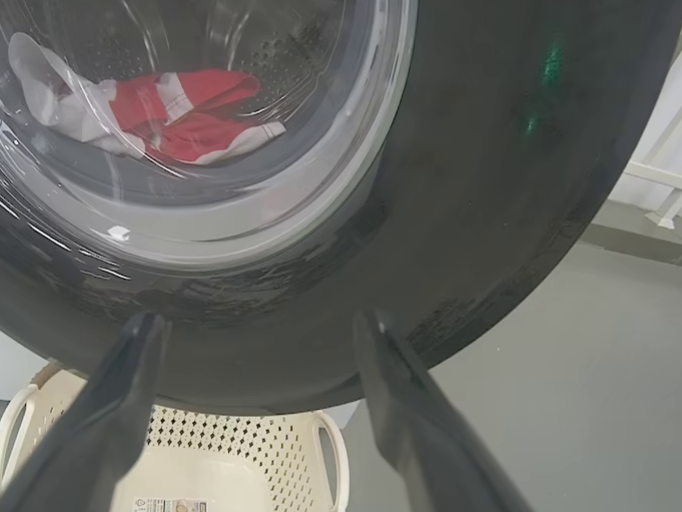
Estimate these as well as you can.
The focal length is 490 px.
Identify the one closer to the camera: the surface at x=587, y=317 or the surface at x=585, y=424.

surface at x=585, y=424

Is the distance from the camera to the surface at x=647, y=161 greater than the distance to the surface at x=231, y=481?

yep

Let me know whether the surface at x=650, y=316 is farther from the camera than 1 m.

yep

